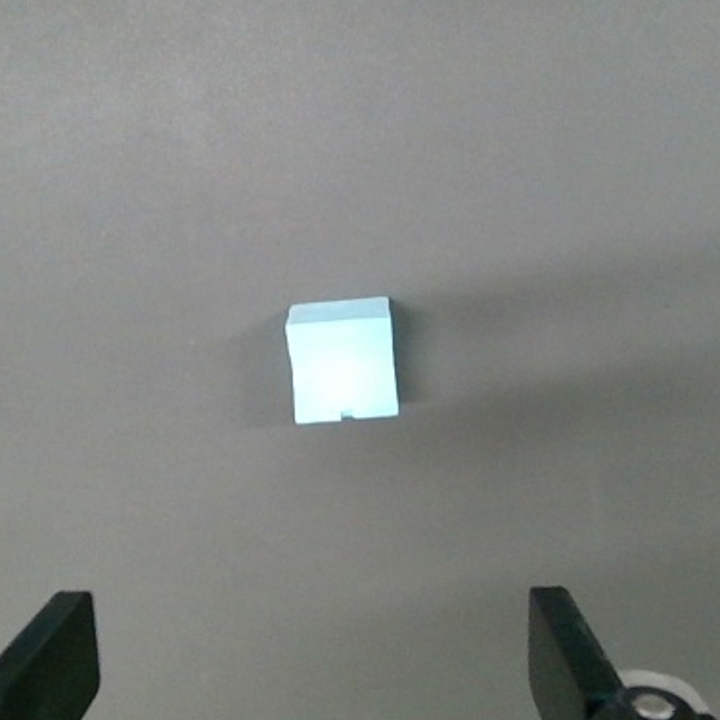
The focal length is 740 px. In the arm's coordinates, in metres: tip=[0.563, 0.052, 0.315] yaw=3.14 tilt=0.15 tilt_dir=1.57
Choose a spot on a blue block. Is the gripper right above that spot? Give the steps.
Blue block: pixel (341, 339)
Spot straight below the gripper: (343, 359)
Gap right in the picture: about -0.001 m
Gap up in the picture: about 0.011 m
Picture right, in the arm's axes = (cos(yaw), sin(yaw)) = (cos(3.14), sin(3.14)) = (-1.000, 0.002)
Picture up, in the arm's axes = (-sin(yaw), cos(yaw)) = (-0.002, -1.000)
Move = gap right * picture right + gap up * picture up = -0.001 * (-1.000, 0.002) + 0.011 * (-0.002, -1.000) = (0.001, -0.011) m
New position = tip + move = (0.563, 0.052) + (0.001, -0.011) = (0.564, 0.041) m
Distance to move = sqrt(0.001^2 + (-0.011)^2) = 0.011 m
Lined up (within 0.02 m)? 0.011 < 0.02, so yes
